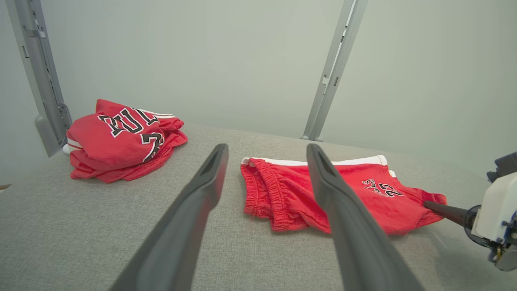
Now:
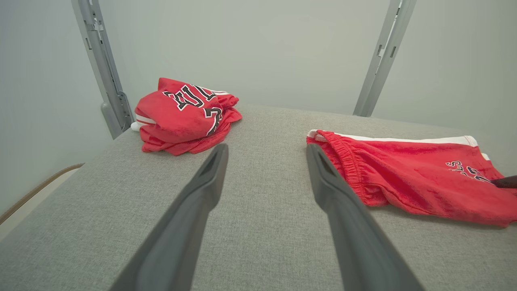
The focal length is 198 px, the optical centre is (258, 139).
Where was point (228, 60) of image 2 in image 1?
[183, 78]
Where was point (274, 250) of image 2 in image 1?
[197, 281]
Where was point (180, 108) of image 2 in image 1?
[114, 135]
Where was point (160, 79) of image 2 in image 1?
[99, 101]
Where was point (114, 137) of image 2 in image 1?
[49, 155]
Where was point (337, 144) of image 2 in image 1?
[265, 172]
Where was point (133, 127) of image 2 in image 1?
[65, 150]
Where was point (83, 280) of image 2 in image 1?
out of view
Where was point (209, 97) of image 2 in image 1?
[150, 121]
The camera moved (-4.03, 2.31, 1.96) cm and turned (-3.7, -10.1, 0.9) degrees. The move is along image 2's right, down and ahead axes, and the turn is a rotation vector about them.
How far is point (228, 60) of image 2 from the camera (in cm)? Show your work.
Match in image 1: (183, 78)
Lens distortion: small
Without the rotation = (183, 78) rotated by (3.7, 10.1, -0.9) degrees = (219, 68)
Shift in x = 219 - 228 = -9 px, too small to triangulate
Depth ≈ 73.1 cm
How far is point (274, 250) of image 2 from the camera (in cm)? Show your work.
Match in image 1: (197, 281)
Lens distortion: small
Without the rotation = (197, 281) rotated by (3.7, 10.1, -0.9) degrees = (237, 259)
Shift in x = 237 - 274 = -37 px
Pixels from centre = 237 - 258 = -21 px
Depth = (focal length · move right - pixels from centre · move ahead) / shift = (198 · (-4.03) - (-21) · 1.96) / (-37) = (-797.94 - (-41.16)) / (-37) = -756.78 / (-37) = 20.5 cm
